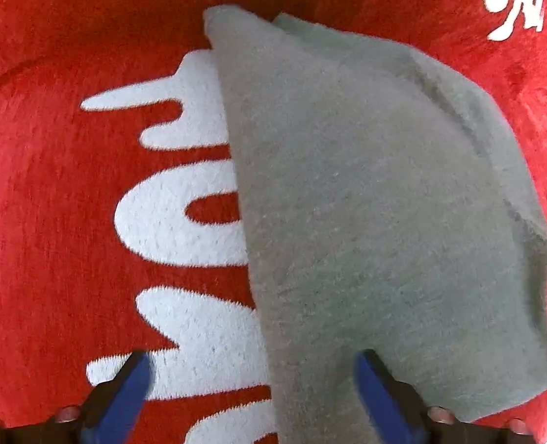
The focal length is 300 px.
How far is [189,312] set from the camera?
0.524ft

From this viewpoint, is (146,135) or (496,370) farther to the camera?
(146,135)

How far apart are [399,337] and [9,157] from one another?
0.28 metres

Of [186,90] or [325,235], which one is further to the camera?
[186,90]

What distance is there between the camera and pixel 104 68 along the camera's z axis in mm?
184

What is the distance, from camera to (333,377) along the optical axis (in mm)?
118

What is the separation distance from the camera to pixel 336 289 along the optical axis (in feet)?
0.42

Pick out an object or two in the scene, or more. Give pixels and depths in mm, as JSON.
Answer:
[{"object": "folded grey garment", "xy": [372, 231], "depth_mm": 135}, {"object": "plush red woven cloth", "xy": [21, 241], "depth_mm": 147}]

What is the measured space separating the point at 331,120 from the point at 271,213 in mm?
61

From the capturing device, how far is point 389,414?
0.07 m

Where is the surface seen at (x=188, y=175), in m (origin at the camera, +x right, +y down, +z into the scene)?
(-0.051, -0.029, 0.177)

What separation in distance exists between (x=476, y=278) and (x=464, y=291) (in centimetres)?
1.2

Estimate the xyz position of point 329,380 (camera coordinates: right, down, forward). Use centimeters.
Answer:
(2.6, 6.8, 11.8)

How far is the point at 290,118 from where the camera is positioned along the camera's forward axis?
14.8 centimetres

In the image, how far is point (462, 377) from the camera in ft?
0.39

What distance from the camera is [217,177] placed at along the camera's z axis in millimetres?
180

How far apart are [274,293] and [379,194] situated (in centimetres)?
7.0
